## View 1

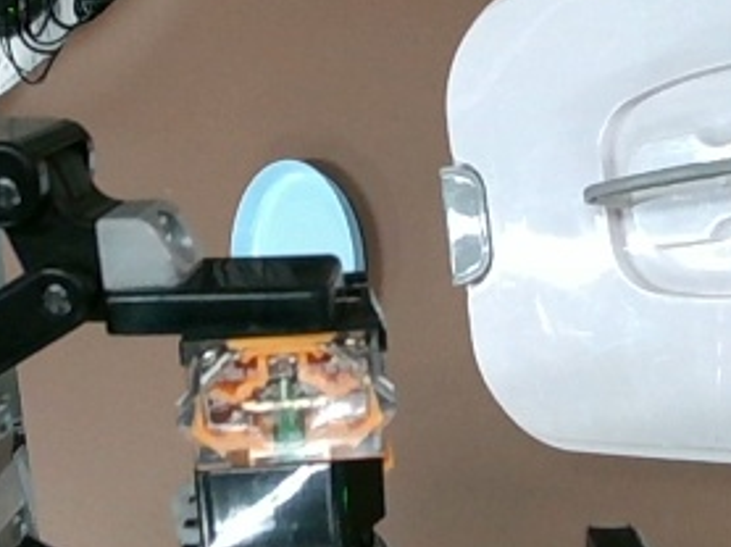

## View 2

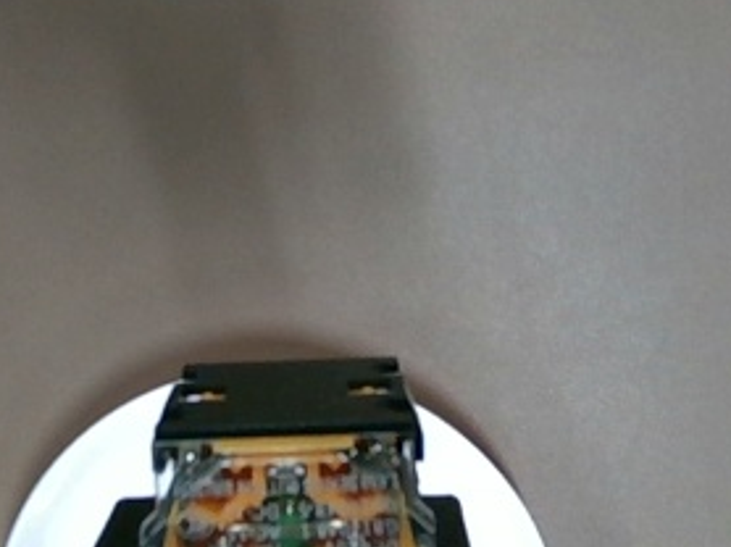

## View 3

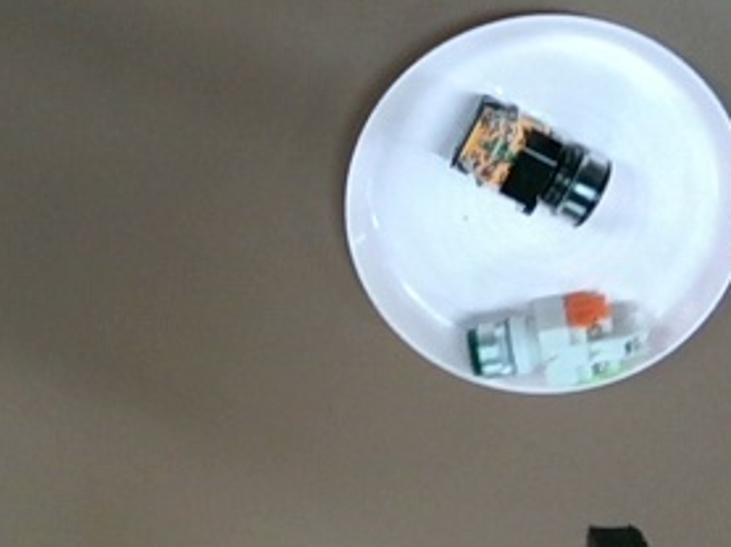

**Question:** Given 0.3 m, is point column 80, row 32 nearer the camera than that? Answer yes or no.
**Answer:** no

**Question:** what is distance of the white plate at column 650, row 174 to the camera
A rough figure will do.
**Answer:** approximately 0.47 m

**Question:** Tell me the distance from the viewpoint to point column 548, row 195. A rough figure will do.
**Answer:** approximately 0.46 m

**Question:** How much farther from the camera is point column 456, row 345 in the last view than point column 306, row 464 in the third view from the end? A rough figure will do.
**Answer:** 0.34 m

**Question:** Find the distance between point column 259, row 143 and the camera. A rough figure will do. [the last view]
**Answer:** approximately 0.49 m

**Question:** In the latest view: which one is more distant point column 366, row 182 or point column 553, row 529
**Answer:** point column 553, row 529

